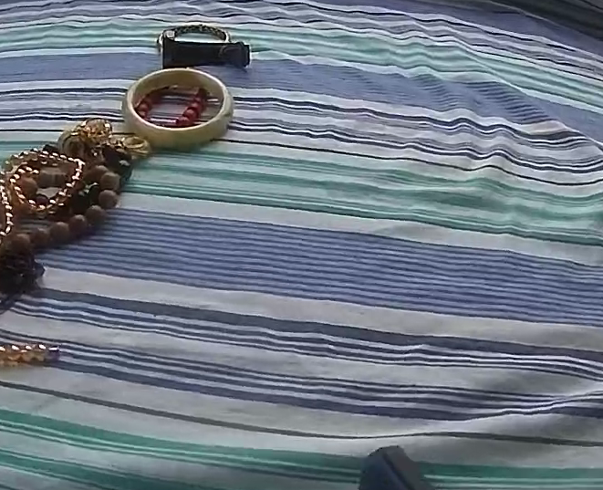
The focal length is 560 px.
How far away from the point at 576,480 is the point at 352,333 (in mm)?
136

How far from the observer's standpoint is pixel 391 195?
1.147ft

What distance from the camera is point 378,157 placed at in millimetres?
379

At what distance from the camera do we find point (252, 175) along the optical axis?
0.350 meters

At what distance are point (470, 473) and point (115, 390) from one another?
0.165 metres

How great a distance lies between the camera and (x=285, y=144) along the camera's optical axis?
376 mm

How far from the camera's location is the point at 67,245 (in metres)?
0.293

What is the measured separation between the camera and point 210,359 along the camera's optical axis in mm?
253

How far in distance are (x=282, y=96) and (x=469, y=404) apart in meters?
0.268

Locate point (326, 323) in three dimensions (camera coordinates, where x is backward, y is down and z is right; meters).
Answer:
(-0.275, 0.038, 0.013)

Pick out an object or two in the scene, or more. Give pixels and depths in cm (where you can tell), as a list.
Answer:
- cream bangle (181, 108)
- dark watch (202, 48): 41.0 cm

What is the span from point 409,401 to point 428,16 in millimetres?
460

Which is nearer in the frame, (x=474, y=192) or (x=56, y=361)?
(x=56, y=361)

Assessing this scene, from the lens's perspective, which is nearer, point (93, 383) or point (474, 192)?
point (93, 383)

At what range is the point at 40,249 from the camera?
28.8 centimetres

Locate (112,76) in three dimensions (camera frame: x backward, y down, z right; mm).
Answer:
(-426, -141, -148)

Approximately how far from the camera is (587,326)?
0.292m

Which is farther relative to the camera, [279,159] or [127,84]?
[127,84]
